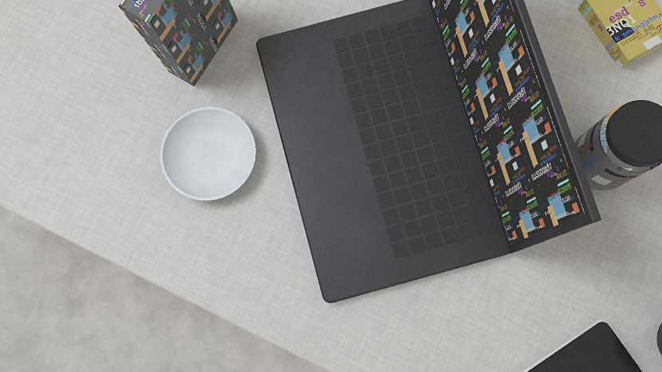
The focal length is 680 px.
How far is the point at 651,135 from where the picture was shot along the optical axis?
2.103 feet

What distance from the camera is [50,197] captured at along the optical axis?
782mm

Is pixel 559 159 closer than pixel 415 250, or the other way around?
pixel 559 159

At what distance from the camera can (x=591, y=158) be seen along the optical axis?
69.6 centimetres

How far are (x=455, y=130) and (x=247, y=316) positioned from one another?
310 millimetres

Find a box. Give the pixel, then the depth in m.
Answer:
(181, 22), 0.686 m

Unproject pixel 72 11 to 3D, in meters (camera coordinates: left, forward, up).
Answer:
(0.312, 0.825, 0.211)

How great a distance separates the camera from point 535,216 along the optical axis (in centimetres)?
65.3

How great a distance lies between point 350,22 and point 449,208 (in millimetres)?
246

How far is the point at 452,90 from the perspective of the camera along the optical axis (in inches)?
30.49

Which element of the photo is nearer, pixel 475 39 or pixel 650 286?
pixel 475 39

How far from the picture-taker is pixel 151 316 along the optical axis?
1.394m

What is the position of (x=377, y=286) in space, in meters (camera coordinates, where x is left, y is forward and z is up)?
(-0.050, 0.735, -0.109)

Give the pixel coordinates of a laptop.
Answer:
[423,137]

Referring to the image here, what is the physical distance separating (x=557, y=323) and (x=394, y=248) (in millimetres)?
193

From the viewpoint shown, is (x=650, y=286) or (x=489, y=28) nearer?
(x=489, y=28)

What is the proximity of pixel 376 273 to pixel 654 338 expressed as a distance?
0.998ft

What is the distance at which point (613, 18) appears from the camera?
76.7 cm

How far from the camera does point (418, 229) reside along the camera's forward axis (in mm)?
745

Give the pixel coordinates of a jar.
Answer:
(627, 144)
